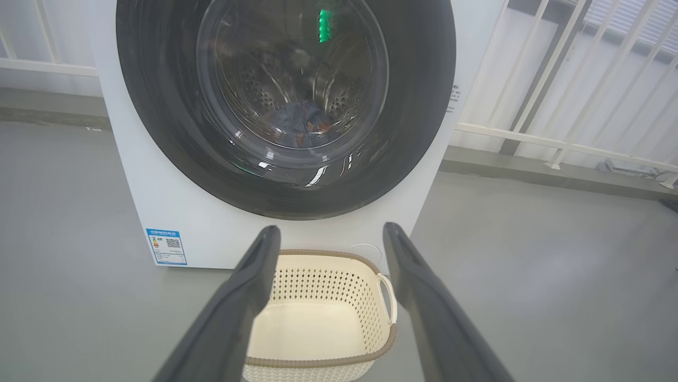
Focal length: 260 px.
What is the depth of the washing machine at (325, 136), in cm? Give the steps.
Real span ≈ 56.7 cm
Endpoints: (114, 136), (450, 136)
Span in the image = 450 - 114 = 336 px
Depth = focal length × real span / span in the image = 260 × 56.7 / 336 = 43.9 cm
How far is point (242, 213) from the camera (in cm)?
51.1
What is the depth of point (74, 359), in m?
0.409
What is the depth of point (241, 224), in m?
0.525
